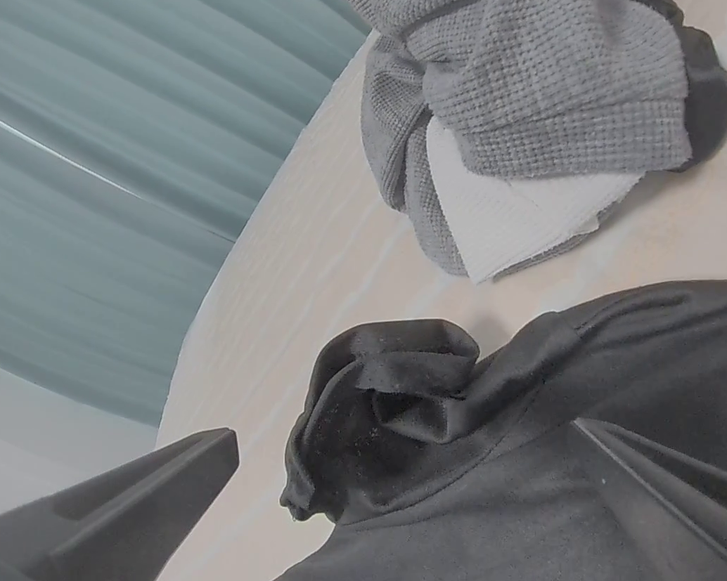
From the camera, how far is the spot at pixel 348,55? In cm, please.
115.0
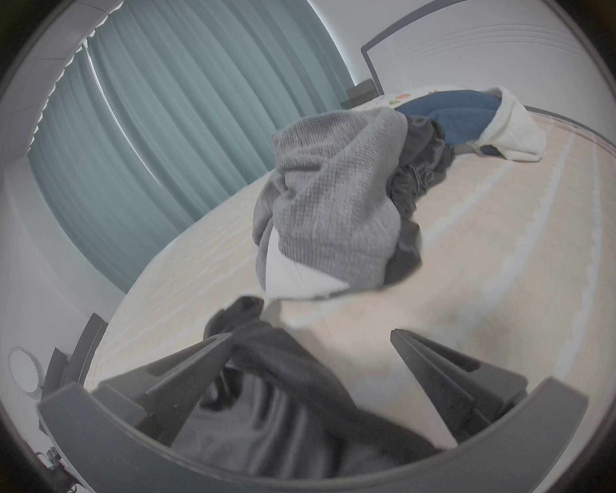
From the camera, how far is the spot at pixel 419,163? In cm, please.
18.0
